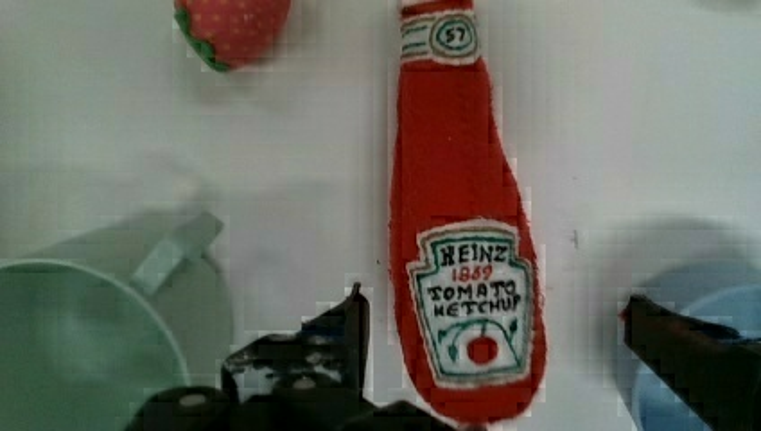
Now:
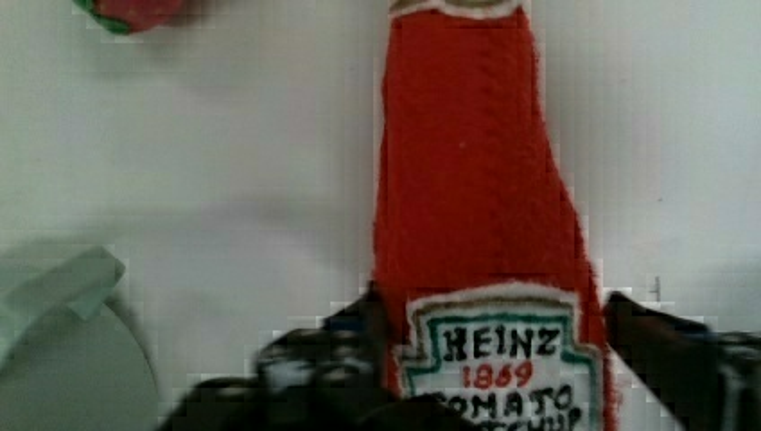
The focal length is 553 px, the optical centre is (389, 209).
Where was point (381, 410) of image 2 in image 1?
on the gripper
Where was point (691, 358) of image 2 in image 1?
on the gripper
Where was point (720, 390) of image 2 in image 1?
on the gripper
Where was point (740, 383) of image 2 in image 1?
on the gripper
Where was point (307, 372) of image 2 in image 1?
on the gripper
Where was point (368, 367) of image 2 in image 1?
on the gripper
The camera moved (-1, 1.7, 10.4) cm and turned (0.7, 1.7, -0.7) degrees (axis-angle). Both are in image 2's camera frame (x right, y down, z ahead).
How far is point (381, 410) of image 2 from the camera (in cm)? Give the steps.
Same point in image 1: it moves with the camera, so can't triangulate
Depth by eye ~ 8.8 cm
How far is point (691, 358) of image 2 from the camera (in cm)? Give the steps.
Same point in image 1: it moves with the camera, so can't triangulate
Depth by eye ~ 12.9 cm
